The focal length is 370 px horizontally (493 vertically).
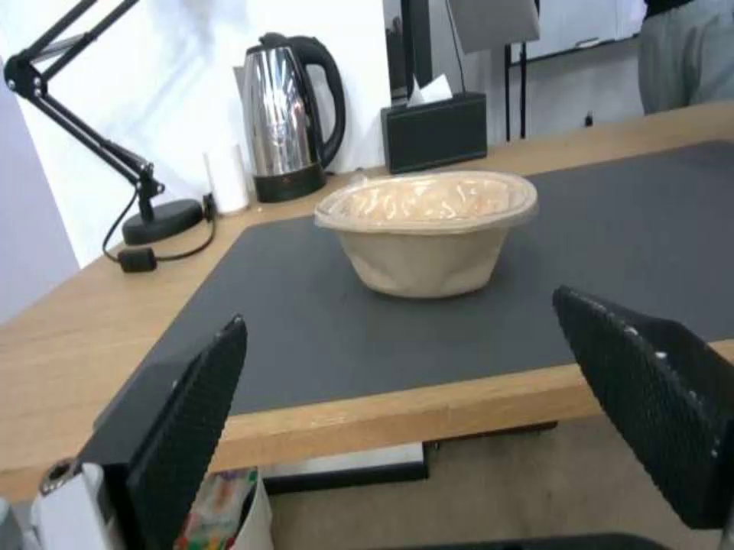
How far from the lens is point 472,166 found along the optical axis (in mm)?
728

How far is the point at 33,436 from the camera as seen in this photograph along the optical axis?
0.262m

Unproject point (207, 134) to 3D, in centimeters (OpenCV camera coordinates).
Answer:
(-37.0, -24.9, 86.0)

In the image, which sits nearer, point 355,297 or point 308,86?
point 355,297

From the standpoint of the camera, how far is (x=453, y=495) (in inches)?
46.52

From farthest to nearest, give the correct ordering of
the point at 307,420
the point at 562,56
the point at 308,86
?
the point at 562,56 > the point at 308,86 > the point at 307,420

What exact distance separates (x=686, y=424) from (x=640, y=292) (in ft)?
0.910

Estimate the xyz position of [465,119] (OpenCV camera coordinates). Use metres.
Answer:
(0.197, -0.236, 0.741)

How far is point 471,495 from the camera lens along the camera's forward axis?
1.173 meters

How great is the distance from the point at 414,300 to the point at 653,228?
0.884 feet

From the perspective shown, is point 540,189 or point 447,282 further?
point 540,189

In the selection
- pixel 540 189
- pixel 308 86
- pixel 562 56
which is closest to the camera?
pixel 540 189

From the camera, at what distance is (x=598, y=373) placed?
102 millimetres

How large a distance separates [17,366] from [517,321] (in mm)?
464

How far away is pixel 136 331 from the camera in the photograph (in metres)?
0.379

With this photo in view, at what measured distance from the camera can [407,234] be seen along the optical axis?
27.4 centimetres

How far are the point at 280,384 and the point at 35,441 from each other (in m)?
0.174

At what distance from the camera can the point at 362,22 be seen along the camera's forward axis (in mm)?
783

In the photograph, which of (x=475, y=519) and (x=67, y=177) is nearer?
(x=67, y=177)

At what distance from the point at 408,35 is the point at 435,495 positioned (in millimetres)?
1026

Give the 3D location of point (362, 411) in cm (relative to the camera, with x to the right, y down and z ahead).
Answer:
(-0.2, 6.1, 22.4)

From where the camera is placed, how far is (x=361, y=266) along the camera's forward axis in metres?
0.339

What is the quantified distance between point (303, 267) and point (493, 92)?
103.59 inches
